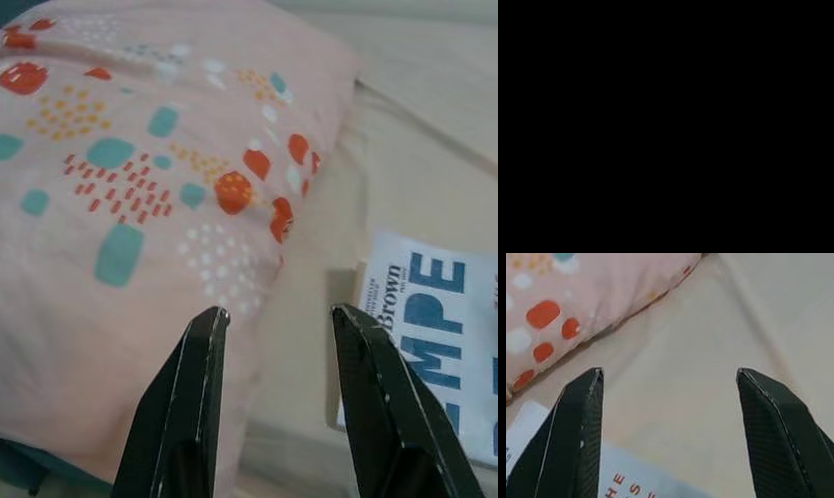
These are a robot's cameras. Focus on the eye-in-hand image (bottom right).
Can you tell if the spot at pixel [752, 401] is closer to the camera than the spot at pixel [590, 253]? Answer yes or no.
yes
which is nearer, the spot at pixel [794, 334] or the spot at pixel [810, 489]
spot at pixel [810, 489]
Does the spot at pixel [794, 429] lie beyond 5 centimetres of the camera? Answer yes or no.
yes
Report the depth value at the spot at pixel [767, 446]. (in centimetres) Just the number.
9.2
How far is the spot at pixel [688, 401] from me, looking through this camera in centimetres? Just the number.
41.0
